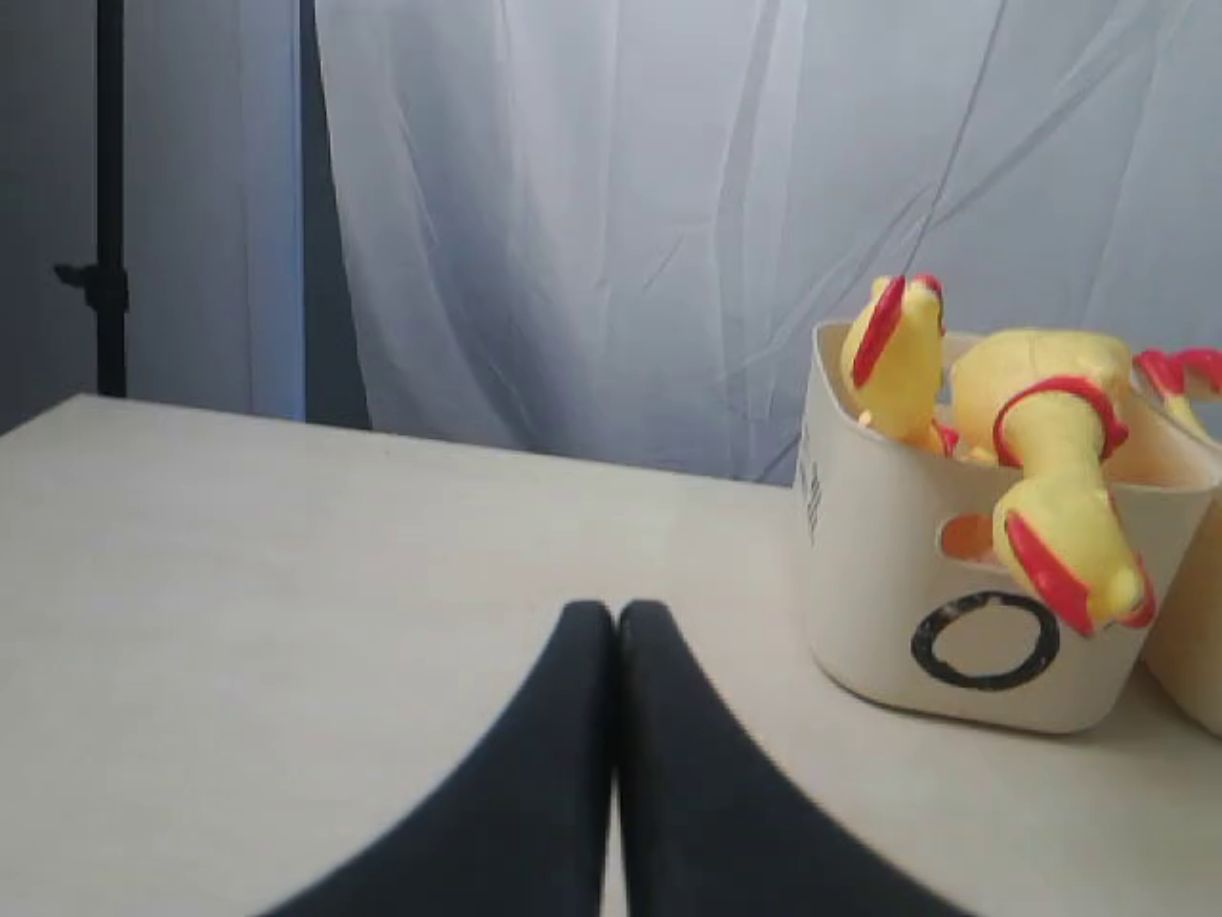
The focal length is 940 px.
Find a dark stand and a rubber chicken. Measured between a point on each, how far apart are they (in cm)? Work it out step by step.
Dark stand: pixel (104, 281), depth: about 78.4 cm
Rubber chicken: pixel (892, 344), depth: about 35.2 cm
Offset in the image plane: about 53.0 cm
Depth offset = 78.4 - 35.2 = 43.2 cm
Distance = sqrt(offset in the image plane^2 + depth offset^2) = sqrt(53.0^2 + 43.2^2) = 68.4 cm
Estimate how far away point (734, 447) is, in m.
0.86
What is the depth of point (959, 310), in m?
0.79
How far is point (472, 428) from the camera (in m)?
0.95
